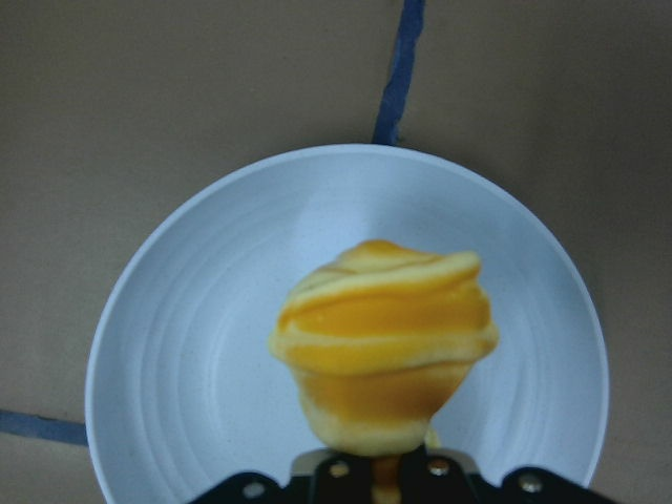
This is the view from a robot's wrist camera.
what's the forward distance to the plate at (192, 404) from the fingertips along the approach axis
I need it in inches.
about 1.7 inches
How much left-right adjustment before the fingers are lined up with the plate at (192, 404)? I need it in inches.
2.9 inches left
